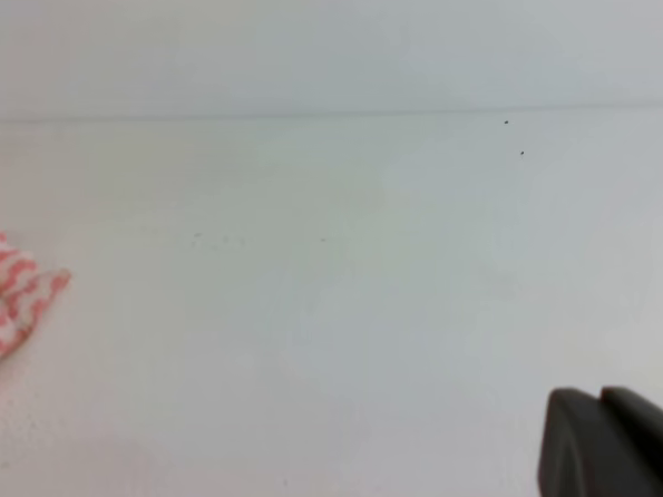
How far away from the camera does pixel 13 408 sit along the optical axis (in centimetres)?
31.5

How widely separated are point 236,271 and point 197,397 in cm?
9.6

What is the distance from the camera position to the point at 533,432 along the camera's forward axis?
33.4cm

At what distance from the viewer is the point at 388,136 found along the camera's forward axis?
557mm

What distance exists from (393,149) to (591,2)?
0.700ft

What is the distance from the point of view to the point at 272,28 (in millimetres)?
554

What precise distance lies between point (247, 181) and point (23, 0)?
21.9 centimetres

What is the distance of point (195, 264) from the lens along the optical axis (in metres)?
0.407

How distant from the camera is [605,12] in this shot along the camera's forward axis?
58.5cm

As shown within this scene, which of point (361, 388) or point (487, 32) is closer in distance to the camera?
point (361, 388)

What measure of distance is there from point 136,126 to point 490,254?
1.023 feet

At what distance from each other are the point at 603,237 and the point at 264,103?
0.297m

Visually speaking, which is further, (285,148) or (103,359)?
(285,148)

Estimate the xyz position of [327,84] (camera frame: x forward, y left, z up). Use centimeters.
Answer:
(58.9, 0.4, 14.2)

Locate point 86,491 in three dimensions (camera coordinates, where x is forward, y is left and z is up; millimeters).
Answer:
(287, 105, -104)

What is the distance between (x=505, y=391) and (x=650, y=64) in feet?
1.329

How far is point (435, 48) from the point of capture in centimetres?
58.3

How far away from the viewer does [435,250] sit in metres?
0.435

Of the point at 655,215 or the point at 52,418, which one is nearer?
the point at 52,418

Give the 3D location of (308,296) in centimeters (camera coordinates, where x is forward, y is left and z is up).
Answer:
(39.1, 1.4, -2.8)

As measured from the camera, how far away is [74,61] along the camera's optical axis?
54.5 cm
